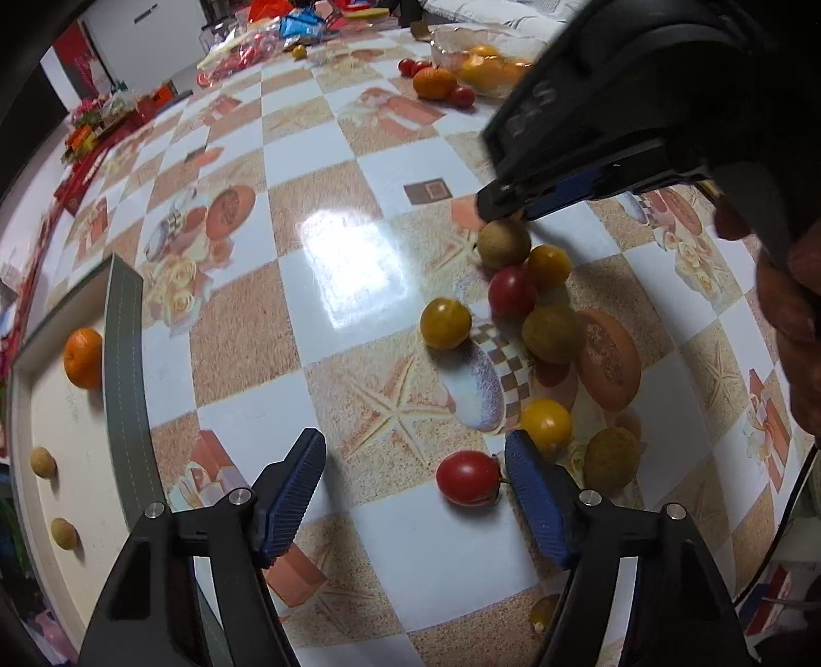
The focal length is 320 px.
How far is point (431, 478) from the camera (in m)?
0.123
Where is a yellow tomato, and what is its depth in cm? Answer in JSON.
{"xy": [445, 324], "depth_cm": 12.6}
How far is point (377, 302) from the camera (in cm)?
14.8
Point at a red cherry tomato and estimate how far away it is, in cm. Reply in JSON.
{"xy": [468, 478], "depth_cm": 10.6}
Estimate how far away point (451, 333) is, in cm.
12.7
